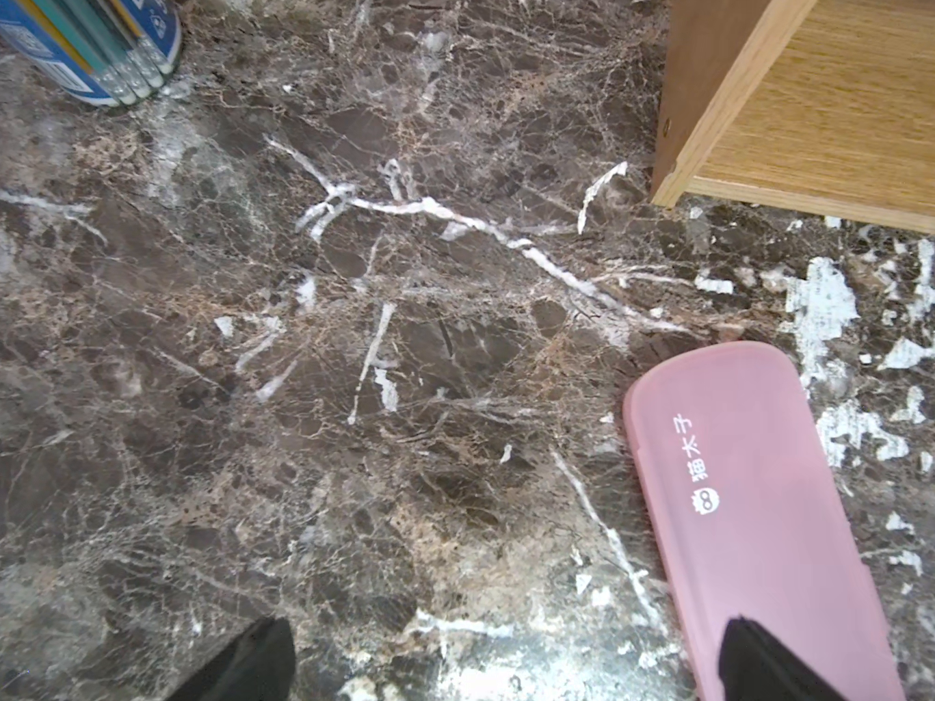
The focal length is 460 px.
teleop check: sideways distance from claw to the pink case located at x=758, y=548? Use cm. 10.4 cm right
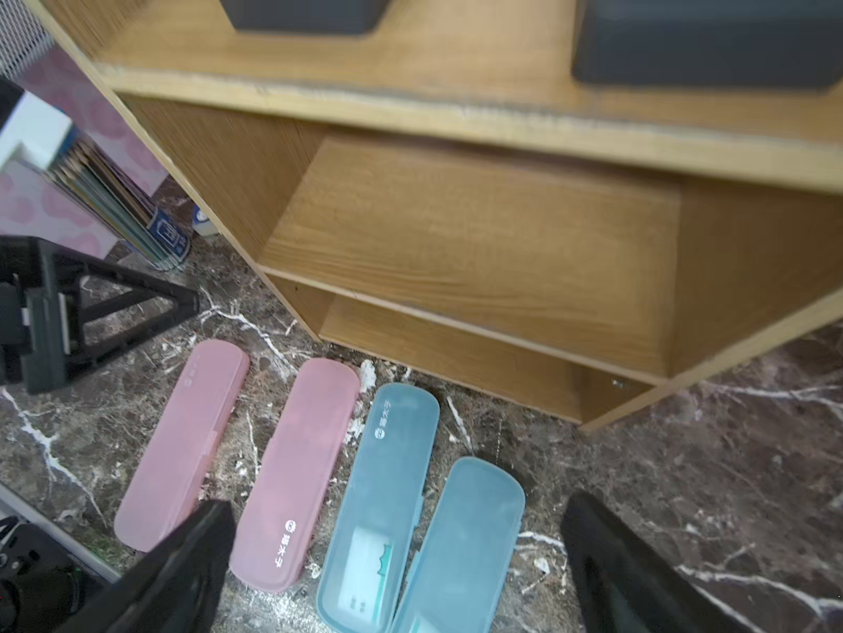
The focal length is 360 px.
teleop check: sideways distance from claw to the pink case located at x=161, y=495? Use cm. 25.0 cm left
